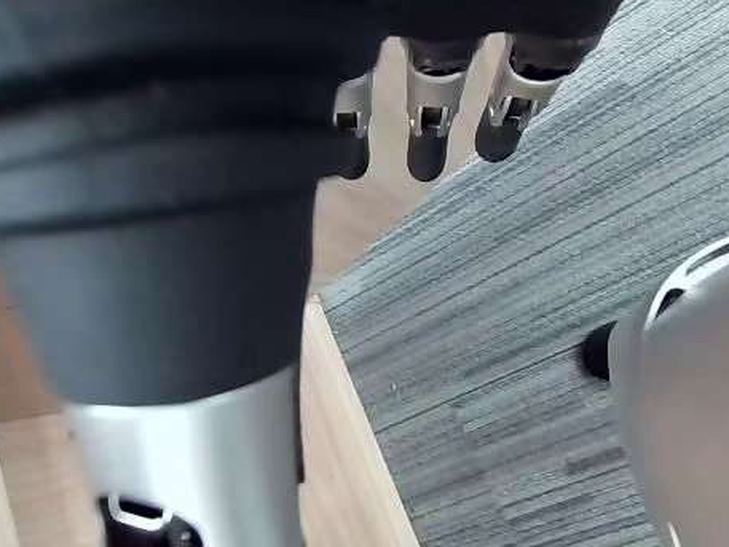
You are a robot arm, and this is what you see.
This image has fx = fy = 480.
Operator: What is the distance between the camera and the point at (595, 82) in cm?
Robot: I'd say 55.6 cm.
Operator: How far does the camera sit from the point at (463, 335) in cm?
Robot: The depth is 61.0 cm.
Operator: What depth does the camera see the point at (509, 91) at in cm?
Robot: 13.9 cm, roughly.
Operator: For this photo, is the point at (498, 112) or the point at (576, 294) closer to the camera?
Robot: The nearer one is the point at (498, 112).
